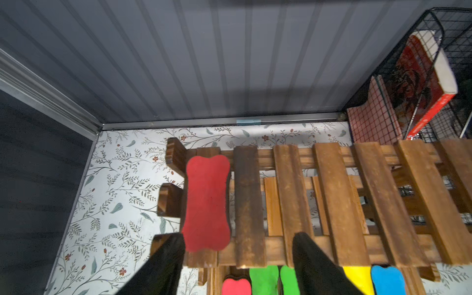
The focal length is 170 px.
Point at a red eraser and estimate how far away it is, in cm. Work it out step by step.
Position in the image: (205, 230)
Endpoints: (186, 203), (226, 203)
Span in the image = 226 - 186 = 40 px
Actual span: about 3.3 cm
Depth = focal length * actual span / span in the image = 170 * 3.3 / 40 = 14.0 cm
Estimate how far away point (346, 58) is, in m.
0.347
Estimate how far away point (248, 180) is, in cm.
15.7
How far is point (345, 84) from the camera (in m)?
0.414
